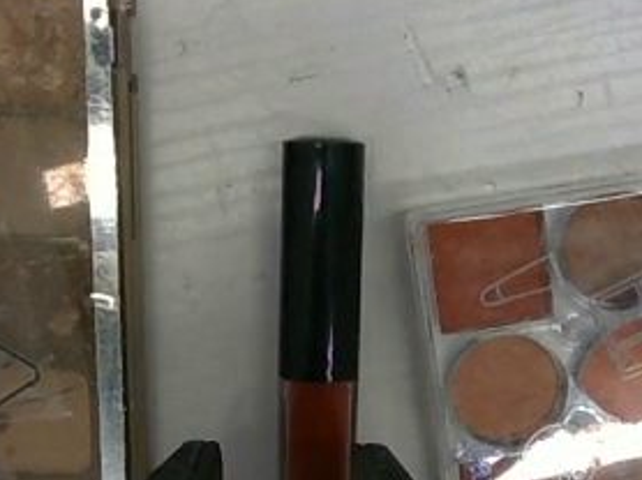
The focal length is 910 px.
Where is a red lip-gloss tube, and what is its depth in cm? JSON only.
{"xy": [319, 171], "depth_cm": 13.9}
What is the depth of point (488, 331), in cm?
15.2
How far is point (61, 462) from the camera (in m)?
0.156
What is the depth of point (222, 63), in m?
0.146
